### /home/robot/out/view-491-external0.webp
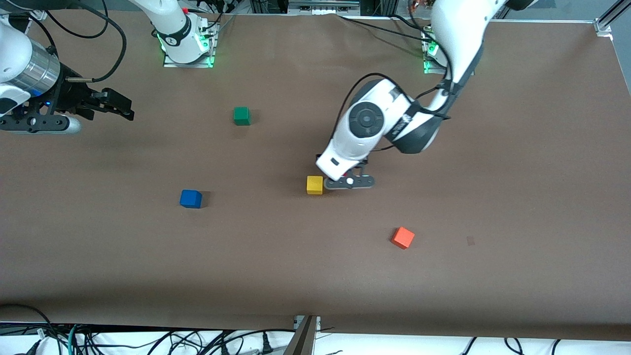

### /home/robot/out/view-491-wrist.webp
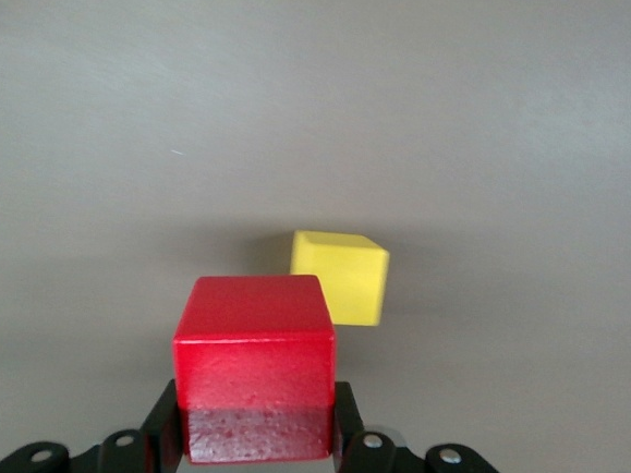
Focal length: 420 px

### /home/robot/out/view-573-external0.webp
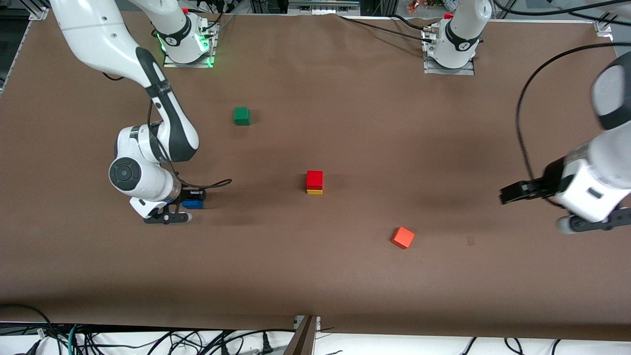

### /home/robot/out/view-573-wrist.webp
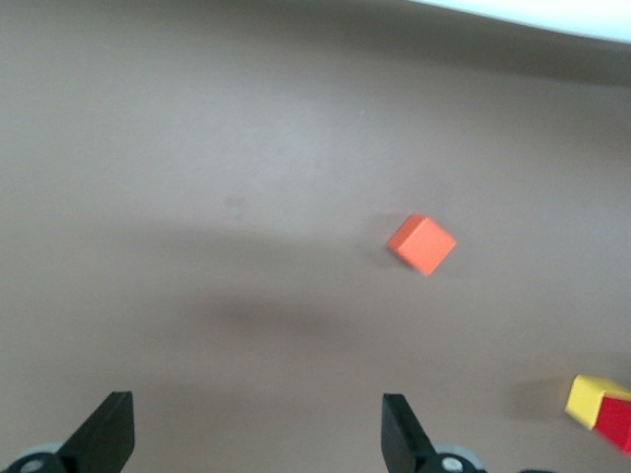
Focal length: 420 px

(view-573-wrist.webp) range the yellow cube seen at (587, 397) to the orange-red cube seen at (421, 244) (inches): 12.2
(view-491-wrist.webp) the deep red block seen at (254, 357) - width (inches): 2.0
